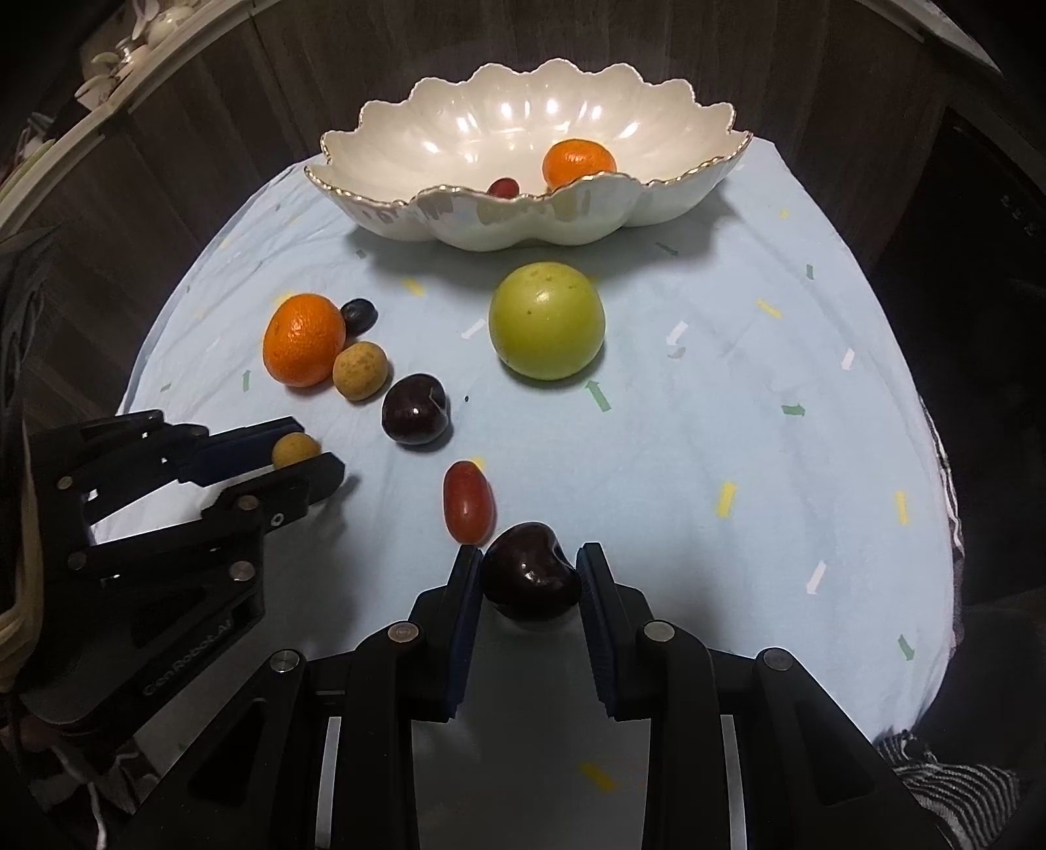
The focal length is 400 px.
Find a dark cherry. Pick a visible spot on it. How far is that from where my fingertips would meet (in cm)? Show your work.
Where the fingertips would meet: at (532, 561), depth ≈ 12.9 cm
Dark cherry: at (528, 577), depth ≈ 10.2 cm
Ahead = object depth - fingertip depth = 10.2 - 12.9 = -2.7 cm
Right of the fingertips ≈ -0.1 cm
Down from the fingertips ≈ -0.4 cm
Straight-line distance = sqrt(ahead^2 + right^2 + down^2) = sqrt((-2.7)^2 + (-0.1)^2 + (-0.4)^2) = 2.7 cm
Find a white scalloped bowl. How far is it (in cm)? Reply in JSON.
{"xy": [412, 172], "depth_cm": 25.2}
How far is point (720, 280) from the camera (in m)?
0.186
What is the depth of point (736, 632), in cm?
11.7
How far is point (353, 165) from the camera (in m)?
0.212
